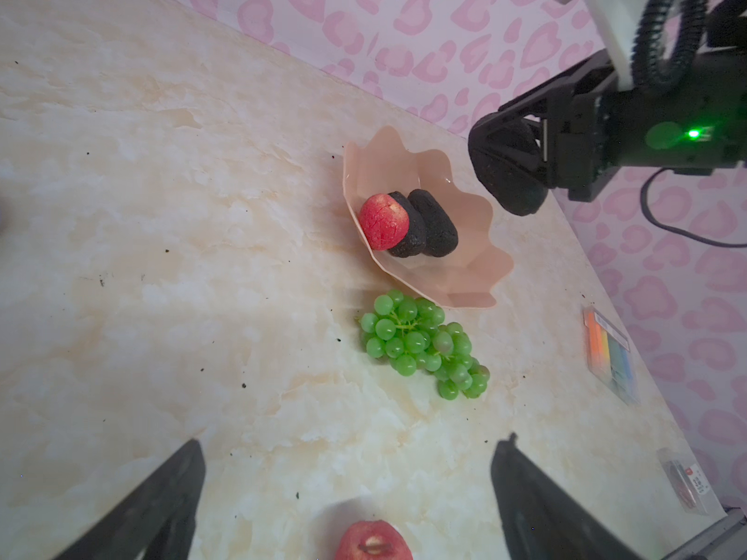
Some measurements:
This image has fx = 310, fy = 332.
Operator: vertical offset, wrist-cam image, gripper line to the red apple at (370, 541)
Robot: Down 15.5 cm.
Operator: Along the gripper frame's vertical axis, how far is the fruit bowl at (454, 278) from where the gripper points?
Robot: Down 9.5 cm.
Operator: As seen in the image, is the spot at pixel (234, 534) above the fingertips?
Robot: No.
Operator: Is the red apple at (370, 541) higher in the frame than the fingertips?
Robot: No.
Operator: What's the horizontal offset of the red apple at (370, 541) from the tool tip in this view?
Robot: Right 1.8 cm.
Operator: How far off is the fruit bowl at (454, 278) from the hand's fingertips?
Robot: 35.0 cm.
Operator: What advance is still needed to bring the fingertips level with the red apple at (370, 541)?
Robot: 5.4 cm.
